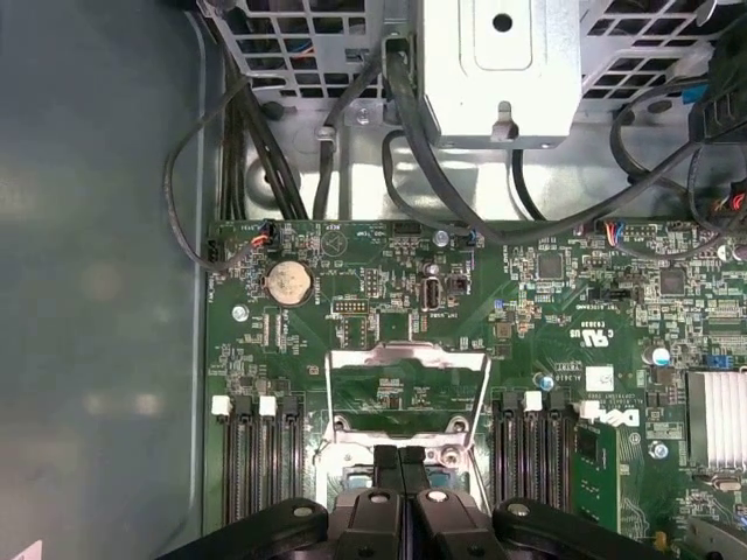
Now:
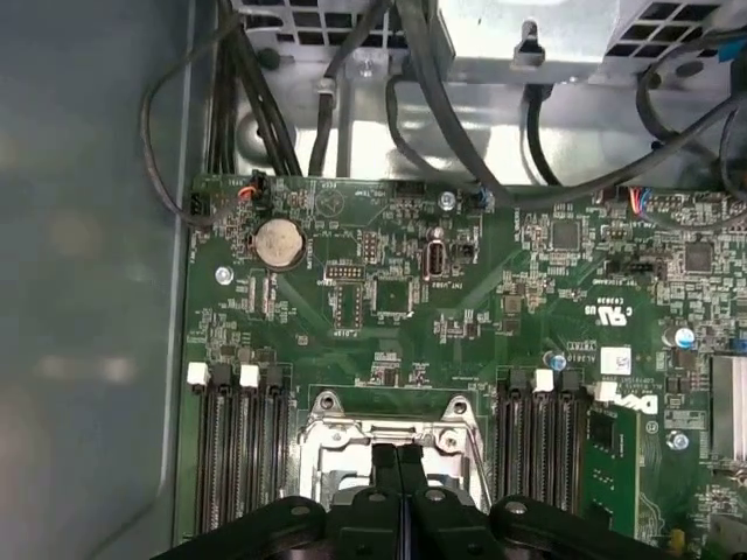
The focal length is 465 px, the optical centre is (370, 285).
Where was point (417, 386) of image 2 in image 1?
[419, 408]
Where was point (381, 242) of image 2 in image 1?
[382, 278]
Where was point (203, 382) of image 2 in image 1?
[226, 412]
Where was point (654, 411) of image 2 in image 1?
[636, 423]
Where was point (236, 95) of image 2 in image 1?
[244, 145]
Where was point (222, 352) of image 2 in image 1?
[241, 383]
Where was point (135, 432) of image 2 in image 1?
[168, 461]
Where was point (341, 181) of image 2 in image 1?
[343, 223]
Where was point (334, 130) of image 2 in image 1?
[335, 172]
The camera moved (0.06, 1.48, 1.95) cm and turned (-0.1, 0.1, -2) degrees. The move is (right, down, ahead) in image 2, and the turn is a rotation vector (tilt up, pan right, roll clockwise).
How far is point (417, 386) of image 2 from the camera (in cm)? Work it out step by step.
Match in image 1: (419, 408)
Lens distortion: small
Without the rotation = (419, 408) rotated by (0.1, -0.1, 2) degrees = (414, 409)
Parallax in y = 409 - 386 = 23 px
Pixels from centre = 409 - 285 = 124 px
Depth = (focal length × move down - pixels from centre × move ahead) / parallax = (465 × 1.48 - 124 × 1.95) / 23 = (688.2 - 241.8) / 23 = 446.4 / 23 = 19.4 cm
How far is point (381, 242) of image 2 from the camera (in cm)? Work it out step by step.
Match in image 1: (382, 278)
Lens distortion: small
Without the rotation = (382, 278) rotated by (0.1, -0.1, 2) degrees = (381, 278)
Parallax in y = 278 - 242 = 36 px
Pixels from centre = 278 - 285 = -7 px
Depth = (focal length × move down - pixels from centre × move ahead) / parallax = (465 × 1.48 - (-7) × 1.95) / 36 = (688.2 - (-13.65)) / 36 = 701.85 / 36 = 19.5 cm
